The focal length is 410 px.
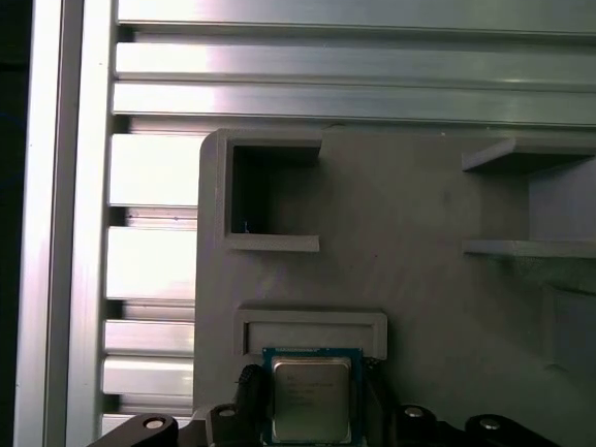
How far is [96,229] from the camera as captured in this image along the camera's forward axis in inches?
6.79

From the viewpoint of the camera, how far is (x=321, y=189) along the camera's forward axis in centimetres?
16.7

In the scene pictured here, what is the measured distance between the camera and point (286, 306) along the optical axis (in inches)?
6.52

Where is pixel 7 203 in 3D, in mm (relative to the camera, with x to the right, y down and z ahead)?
(-748, -51, 1024)

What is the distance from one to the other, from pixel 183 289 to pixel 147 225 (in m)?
0.032

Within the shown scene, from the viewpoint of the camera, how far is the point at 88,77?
6.84 inches

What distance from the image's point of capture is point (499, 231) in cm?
16.8

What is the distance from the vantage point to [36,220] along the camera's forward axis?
0.561 feet

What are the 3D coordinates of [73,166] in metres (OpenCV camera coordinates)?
(-0.099, -0.025, 0.177)

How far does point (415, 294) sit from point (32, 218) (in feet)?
0.540

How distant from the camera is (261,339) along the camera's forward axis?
0.513 feet

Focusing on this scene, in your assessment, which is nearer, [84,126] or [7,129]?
[84,126]

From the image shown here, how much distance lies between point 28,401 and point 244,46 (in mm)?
178

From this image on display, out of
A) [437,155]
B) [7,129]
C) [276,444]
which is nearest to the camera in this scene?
[276,444]

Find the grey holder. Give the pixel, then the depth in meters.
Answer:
[453,279], 0.167 meters

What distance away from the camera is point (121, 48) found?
175 millimetres

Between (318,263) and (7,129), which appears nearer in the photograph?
(318,263)

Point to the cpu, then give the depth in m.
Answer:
(311, 400), 0.146 m

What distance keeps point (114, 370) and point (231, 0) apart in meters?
0.167
